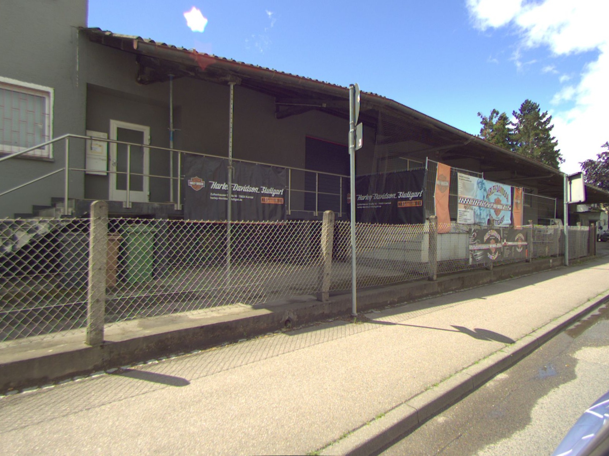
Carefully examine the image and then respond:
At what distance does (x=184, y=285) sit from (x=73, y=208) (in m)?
2.27

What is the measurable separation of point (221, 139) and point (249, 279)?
14.2ft

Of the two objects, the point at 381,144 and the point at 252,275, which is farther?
the point at 381,144

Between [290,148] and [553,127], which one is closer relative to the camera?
[290,148]

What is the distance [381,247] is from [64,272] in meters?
7.41

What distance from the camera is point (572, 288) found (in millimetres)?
8741

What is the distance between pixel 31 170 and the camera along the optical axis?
23.8 feet

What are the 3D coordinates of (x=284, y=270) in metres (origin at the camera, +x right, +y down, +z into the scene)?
(-0.49, 0.98, 9.08)

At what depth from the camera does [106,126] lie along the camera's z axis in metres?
8.68

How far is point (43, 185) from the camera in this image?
7420 millimetres

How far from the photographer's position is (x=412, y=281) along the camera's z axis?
725cm

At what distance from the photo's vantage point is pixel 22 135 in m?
7.38

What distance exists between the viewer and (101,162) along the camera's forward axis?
8475 mm

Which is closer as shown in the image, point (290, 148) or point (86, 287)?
point (86, 287)

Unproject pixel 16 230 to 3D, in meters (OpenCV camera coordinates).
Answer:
(-4.55, 0.04, 5.85)

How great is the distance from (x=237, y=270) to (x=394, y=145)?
9798mm

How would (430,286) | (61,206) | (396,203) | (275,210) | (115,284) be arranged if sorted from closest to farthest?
1. (61,206)
2. (115,284)
3. (430,286)
4. (275,210)
5. (396,203)

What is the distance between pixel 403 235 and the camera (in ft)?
32.4

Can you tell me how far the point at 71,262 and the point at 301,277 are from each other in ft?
14.1

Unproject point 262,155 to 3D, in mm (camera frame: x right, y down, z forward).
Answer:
(-1235, -2076, 11144)

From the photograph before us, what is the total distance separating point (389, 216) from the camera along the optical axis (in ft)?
33.3

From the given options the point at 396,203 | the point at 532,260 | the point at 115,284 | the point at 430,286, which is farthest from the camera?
the point at 532,260

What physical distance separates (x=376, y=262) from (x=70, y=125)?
26.2 ft
